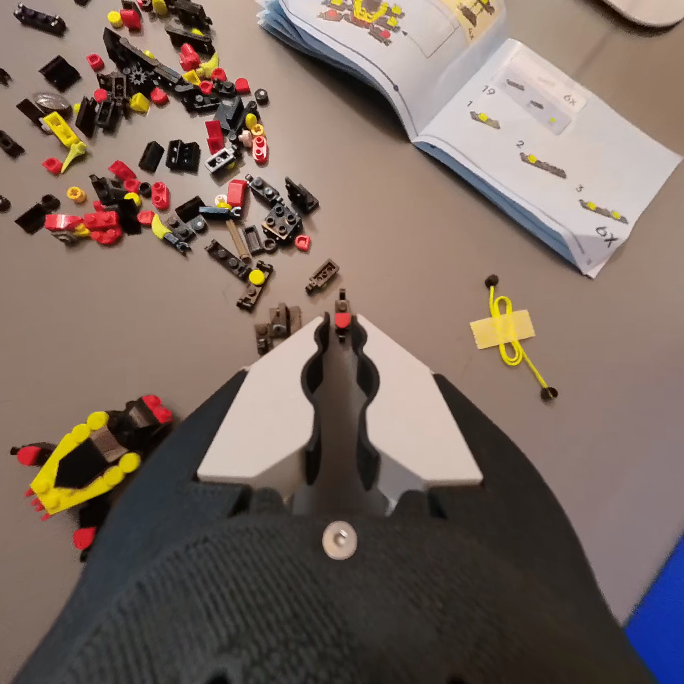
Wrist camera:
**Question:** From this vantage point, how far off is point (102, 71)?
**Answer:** 17.7 cm.

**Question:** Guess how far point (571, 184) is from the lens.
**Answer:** Roughly 17.0 cm.

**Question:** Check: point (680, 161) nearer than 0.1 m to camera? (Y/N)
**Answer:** N

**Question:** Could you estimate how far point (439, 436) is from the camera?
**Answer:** 7.3 cm, roughly.

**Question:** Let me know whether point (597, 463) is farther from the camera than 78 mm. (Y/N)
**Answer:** Y

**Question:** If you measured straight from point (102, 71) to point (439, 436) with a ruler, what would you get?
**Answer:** Roughly 27.8 cm in a straight line.

